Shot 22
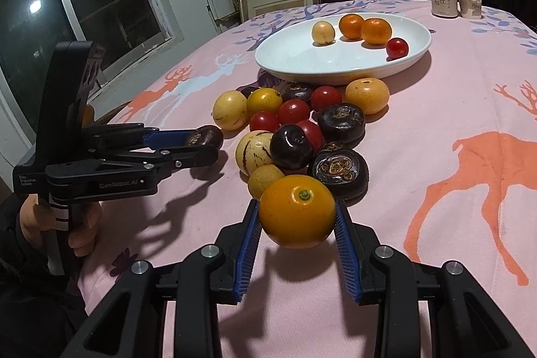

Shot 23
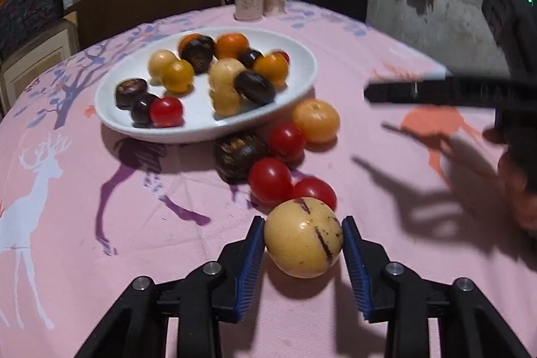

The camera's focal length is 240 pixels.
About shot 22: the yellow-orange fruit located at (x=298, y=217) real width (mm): 35
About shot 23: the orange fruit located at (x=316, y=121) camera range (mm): 191
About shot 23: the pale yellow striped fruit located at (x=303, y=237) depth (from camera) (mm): 100
